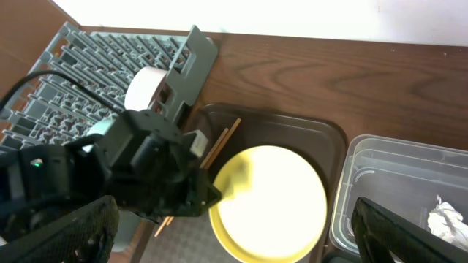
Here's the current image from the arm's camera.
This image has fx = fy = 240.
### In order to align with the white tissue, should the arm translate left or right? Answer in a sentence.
To reach the white tissue, the hand has to go right.

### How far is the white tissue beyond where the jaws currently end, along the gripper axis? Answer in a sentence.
Depth-wise, along the approach, the white tissue lies in front of the fingers by 14.2 cm.

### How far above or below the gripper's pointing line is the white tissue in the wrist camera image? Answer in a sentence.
From the hand camera's perspective, the white tissue is offset from the gripper centerline by 15.4 cm down.

